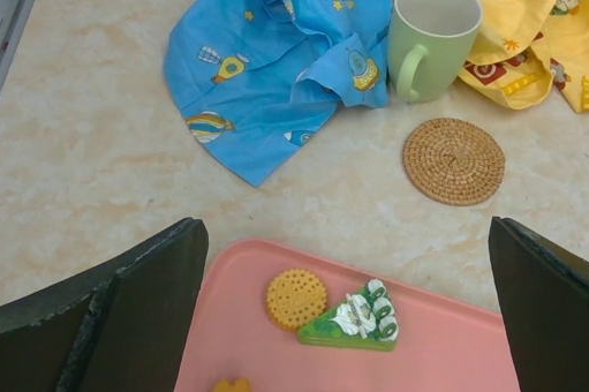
Measured left/right from the fingertips, the green mug sits nine centimetres right.
To line the gripper up with the blue cloth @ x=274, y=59, it needs to move seven centimetres left.
Measured along the approach axis, the fingertips are short of the green mug by thirty-five centimetres.
Depth-wise, along the approach, the blue cloth lies in front of the fingers by thirty-four centimetres.
